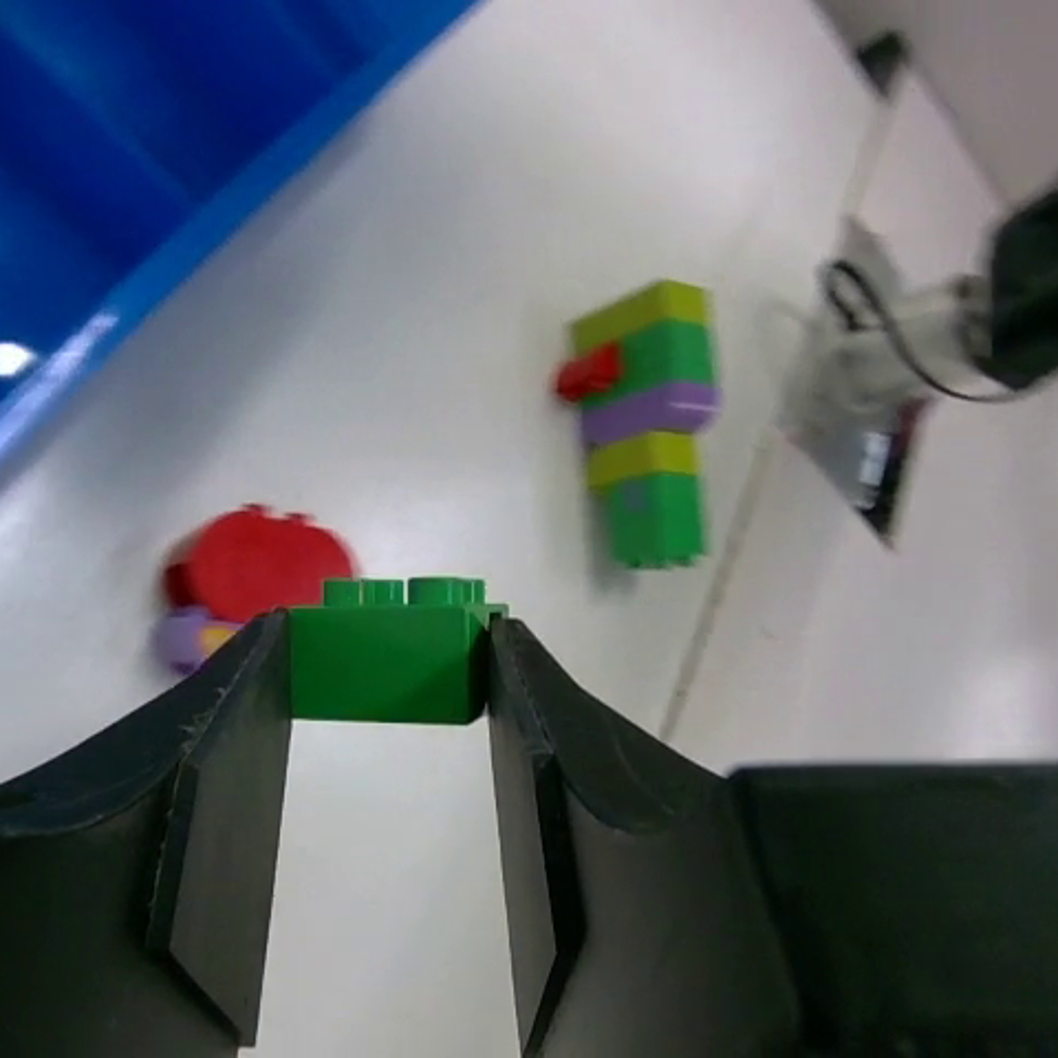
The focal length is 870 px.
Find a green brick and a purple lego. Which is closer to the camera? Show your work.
Green brick: pixel (380, 660), depth ≈ 14.1 cm
Purple lego: pixel (677, 406), depth ≈ 39.1 cm
Compare the depths: 14.1 < 39.1
Closer to the camera: green brick
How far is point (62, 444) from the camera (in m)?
0.296
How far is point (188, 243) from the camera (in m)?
0.242
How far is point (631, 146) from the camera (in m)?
0.493
